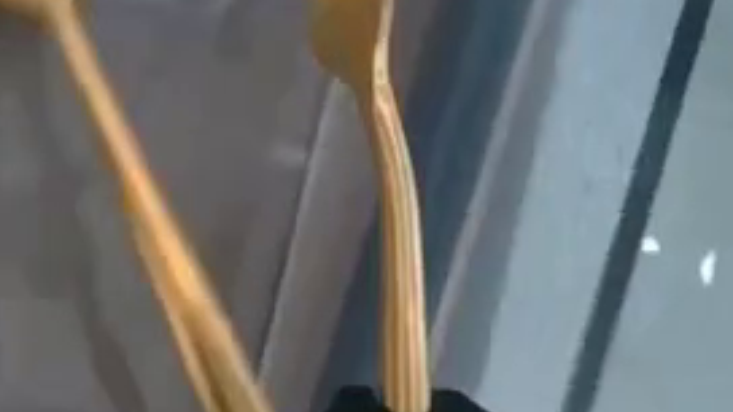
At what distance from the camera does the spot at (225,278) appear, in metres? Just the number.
0.236
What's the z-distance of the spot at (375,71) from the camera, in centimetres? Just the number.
12.2
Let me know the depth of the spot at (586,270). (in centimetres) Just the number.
143.3
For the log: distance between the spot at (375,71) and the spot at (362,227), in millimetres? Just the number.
137
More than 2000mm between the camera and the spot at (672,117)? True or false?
False.
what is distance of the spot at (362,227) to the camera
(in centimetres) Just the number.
25.7
